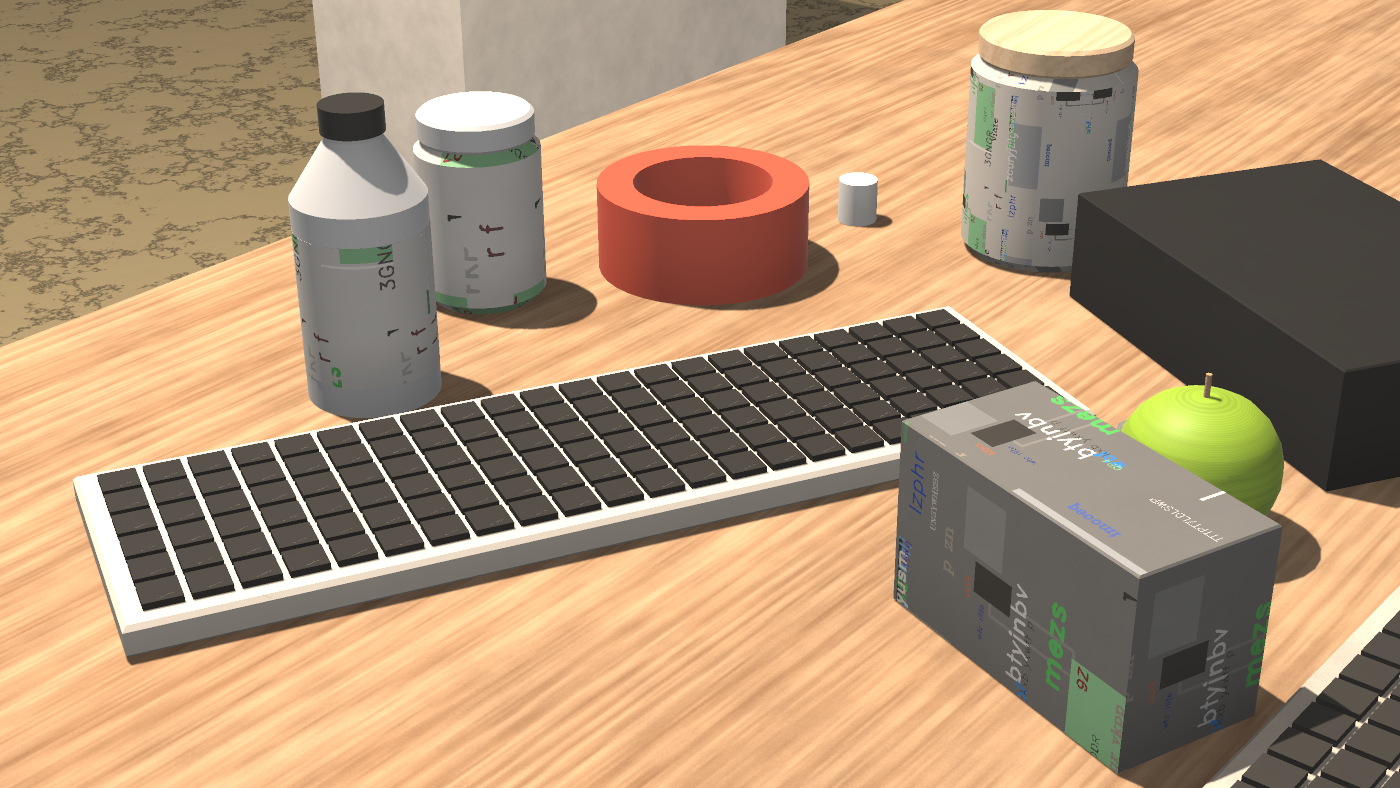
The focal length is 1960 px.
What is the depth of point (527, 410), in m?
0.89
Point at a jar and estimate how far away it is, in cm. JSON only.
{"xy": [1044, 132], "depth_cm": 102.5}
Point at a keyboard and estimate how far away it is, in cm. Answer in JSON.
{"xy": [520, 475], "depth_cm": 83.3}
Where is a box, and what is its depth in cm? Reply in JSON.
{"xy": [1084, 571], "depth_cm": 66.2}
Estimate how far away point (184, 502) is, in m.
0.81
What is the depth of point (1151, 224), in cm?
97.0
